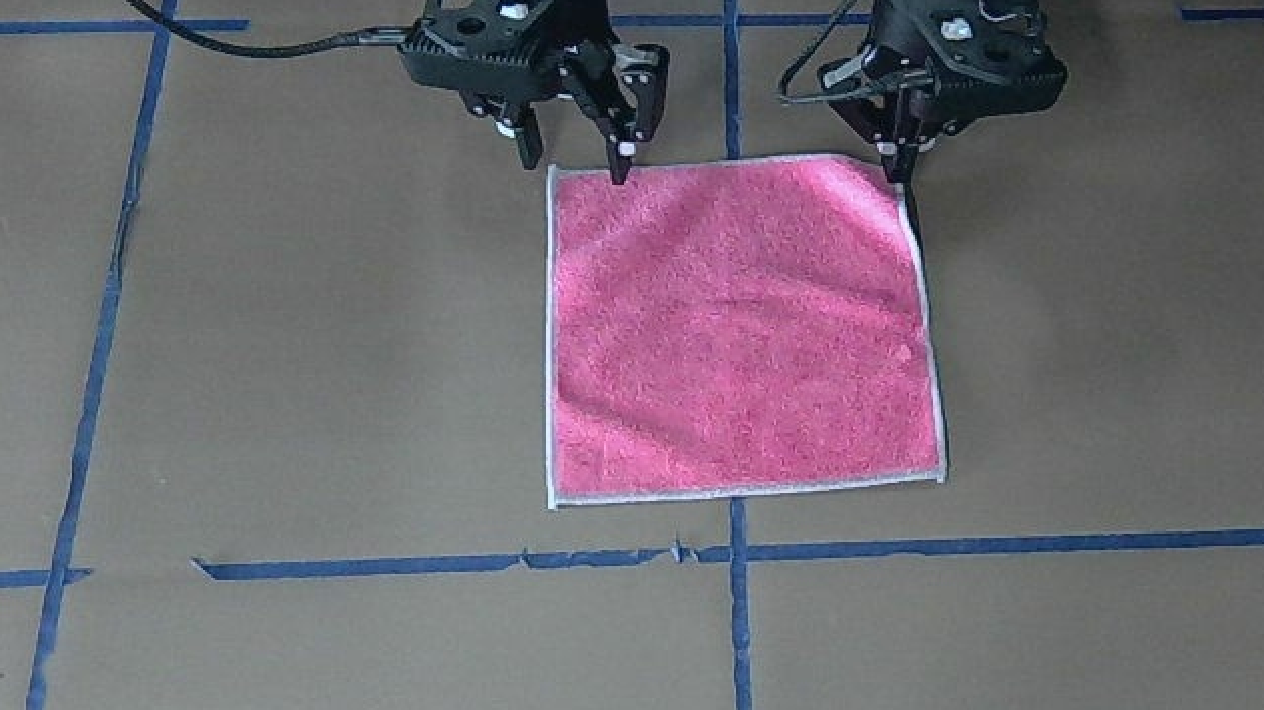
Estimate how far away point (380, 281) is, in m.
0.898
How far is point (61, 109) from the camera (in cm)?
94.1
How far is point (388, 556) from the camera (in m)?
0.825
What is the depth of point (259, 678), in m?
0.790
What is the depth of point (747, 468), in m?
0.851
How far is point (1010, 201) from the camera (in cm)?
94.4
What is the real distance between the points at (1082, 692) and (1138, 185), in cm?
35.8
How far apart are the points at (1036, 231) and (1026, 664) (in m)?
0.293
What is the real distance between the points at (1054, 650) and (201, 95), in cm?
68.2
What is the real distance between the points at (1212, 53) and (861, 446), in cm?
40.7
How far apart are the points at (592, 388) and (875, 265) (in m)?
0.201
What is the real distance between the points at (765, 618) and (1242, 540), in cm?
29.6
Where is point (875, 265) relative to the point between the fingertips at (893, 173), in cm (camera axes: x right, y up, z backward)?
-1.2, -6.3, 1.2
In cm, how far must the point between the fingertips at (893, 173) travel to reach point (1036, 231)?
10.4
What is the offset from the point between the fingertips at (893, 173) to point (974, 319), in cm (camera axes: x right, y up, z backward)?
5.1, -9.9, 2.3
